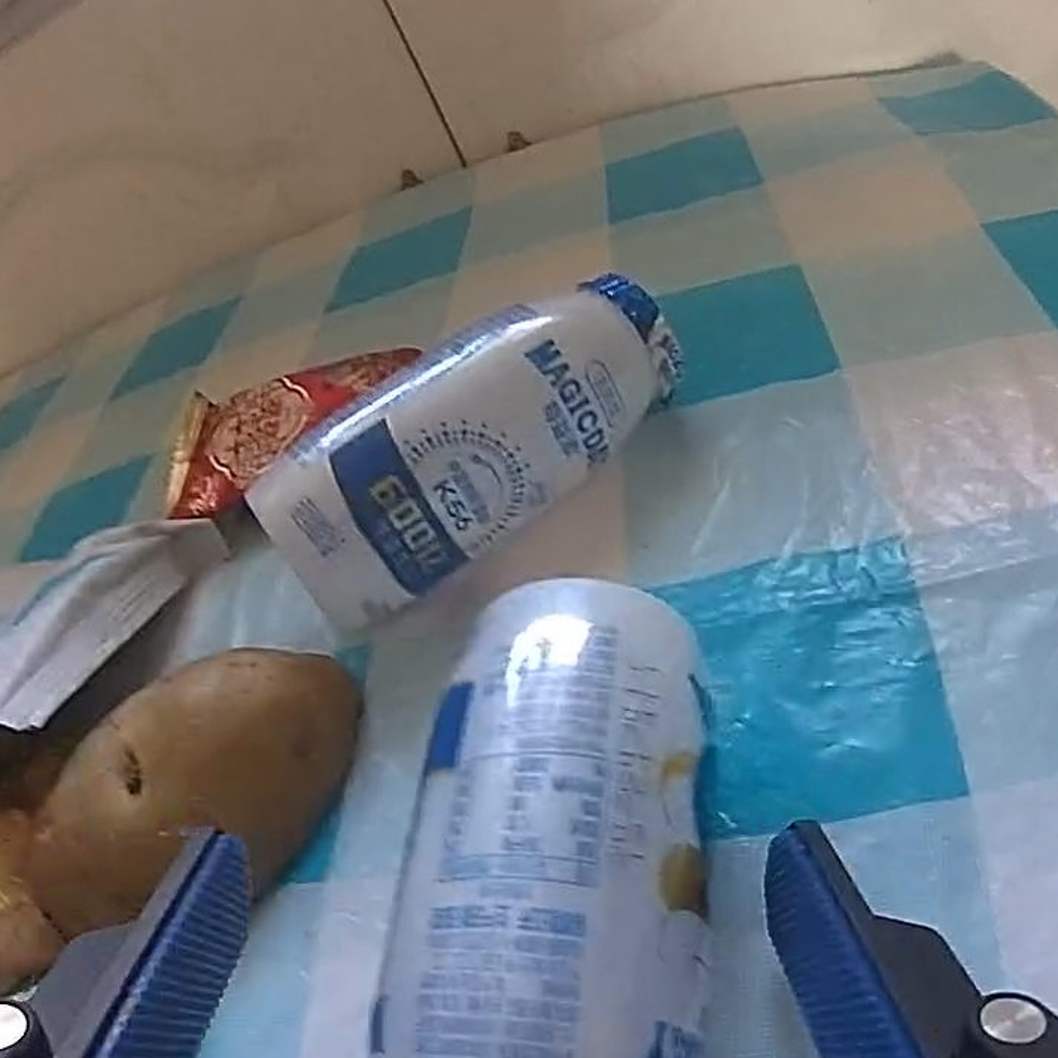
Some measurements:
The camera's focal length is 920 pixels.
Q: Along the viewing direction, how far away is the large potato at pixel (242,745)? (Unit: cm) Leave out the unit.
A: 16.4
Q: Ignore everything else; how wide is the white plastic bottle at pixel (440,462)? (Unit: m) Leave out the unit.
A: 0.039
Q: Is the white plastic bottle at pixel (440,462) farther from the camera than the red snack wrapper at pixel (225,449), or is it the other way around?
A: red snack wrapper
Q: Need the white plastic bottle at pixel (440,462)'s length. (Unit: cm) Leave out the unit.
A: 9.4
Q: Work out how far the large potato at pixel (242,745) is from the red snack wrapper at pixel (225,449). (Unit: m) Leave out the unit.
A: 0.113
